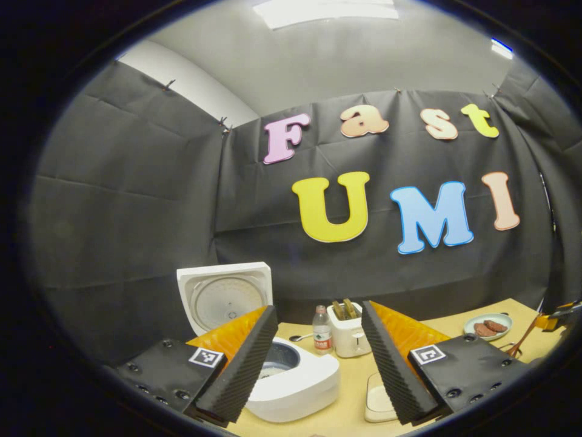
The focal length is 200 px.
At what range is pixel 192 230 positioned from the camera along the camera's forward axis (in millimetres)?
978

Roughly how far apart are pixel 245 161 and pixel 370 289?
1075mm

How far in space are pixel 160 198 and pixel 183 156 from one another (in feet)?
1.085

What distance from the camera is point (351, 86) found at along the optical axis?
6.417ft

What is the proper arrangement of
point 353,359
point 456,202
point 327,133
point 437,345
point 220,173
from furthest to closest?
point 220,173
point 327,133
point 456,202
point 353,359
point 437,345

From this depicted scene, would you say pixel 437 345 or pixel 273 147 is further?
pixel 273 147

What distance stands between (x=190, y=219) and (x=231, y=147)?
0.659 m

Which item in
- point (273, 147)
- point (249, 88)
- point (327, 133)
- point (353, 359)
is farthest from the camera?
point (249, 88)

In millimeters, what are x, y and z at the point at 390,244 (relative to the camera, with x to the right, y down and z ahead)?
(407, 122, 719)

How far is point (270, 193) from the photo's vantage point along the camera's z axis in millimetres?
1022

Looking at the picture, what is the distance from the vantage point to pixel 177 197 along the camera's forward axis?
0.914 meters

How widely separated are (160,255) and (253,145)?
3.006ft

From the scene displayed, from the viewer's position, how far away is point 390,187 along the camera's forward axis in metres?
0.753

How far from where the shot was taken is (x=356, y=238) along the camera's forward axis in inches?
31.08

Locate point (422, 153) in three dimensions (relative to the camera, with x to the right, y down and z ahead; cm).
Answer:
(59.5, -35.0, 70.1)

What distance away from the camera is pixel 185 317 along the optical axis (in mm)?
760

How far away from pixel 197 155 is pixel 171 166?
244 mm

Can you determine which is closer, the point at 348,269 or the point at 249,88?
the point at 348,269

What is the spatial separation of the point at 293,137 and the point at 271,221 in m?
0.566

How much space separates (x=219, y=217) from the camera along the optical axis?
1.146 meters

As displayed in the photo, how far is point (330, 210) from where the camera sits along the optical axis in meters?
0.857

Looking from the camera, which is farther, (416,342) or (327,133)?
(327,133)

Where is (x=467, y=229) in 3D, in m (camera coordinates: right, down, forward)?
(0.729, 0.048, 0.557)
